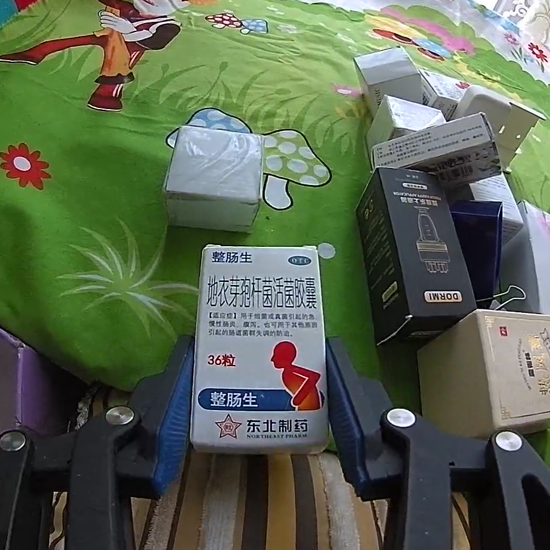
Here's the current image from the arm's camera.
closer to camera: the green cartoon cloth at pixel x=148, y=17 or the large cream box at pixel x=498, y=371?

large cream box

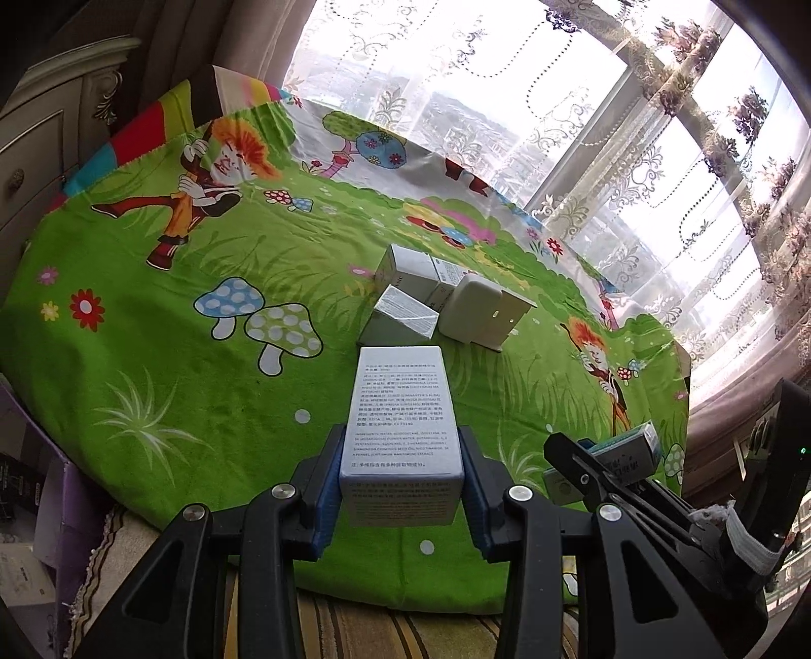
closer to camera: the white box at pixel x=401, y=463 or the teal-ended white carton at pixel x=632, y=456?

white box

